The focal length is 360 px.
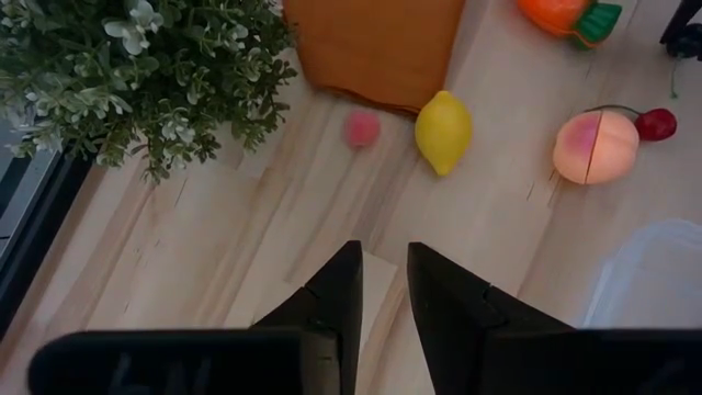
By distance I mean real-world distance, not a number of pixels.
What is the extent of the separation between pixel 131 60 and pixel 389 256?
0.707 feet

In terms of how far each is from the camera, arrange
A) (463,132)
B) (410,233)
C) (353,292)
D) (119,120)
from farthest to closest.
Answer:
(410,233) > (463,132) > (119,120) > (353,292)

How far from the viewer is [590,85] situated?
0.952 feet

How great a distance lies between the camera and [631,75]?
0.944 feet

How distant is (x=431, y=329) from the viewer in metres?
0.083

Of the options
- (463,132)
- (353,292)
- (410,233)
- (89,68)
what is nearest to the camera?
(353,292)

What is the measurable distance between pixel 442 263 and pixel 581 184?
0.832 feet

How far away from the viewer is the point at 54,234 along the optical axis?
32.3 centimetres

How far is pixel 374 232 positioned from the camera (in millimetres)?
295

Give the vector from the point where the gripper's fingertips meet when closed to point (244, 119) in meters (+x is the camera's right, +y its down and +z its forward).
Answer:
(-0.072, -0.065, 0.090)

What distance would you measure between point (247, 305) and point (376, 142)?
177 millimetres

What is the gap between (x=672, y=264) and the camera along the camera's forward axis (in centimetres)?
26.8

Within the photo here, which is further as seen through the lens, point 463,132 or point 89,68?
point 463,132

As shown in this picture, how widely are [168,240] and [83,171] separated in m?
0.106

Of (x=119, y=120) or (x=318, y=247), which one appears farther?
(x=318, y=247)

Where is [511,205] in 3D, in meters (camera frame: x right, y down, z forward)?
(0.128, 0.004, 0.286)

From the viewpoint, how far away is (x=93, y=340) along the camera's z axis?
35mm

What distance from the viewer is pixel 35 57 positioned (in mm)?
155

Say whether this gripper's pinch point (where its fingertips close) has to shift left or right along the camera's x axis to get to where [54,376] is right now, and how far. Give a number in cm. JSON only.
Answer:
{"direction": "left", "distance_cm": 4.0}

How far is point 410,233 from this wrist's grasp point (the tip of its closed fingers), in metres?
0.186

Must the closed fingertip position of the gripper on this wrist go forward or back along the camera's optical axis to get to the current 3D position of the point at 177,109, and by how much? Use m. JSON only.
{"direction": "forward", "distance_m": 0.063}

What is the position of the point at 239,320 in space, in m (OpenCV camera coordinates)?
(-0.096, 0.101, 0.299)

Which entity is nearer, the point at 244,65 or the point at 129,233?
the point at 244,65

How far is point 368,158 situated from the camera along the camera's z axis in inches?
11.93

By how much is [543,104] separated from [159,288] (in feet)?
1.190

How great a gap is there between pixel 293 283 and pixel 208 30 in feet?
0.663

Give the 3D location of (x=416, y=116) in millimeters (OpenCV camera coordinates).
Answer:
(53, -71, 302)
